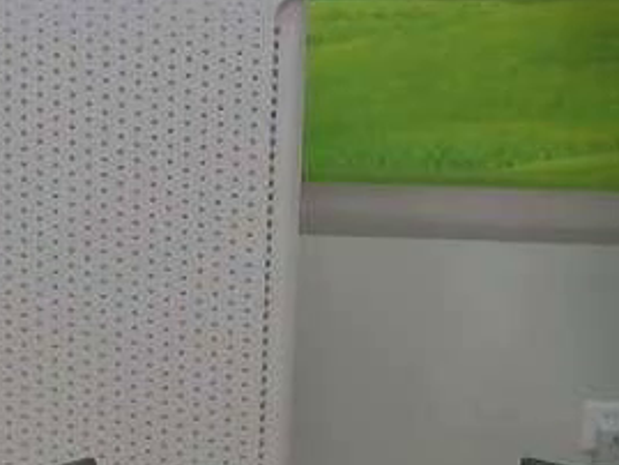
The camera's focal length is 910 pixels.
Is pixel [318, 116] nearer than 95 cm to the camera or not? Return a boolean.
False
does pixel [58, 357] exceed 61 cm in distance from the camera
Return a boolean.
True
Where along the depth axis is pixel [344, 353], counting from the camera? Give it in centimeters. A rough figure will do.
150 cm.
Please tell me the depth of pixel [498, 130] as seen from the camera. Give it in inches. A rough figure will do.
57 in.
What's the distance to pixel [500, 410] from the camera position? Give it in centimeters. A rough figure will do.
151 cm.
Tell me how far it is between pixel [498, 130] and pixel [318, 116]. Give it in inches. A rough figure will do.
11 in.
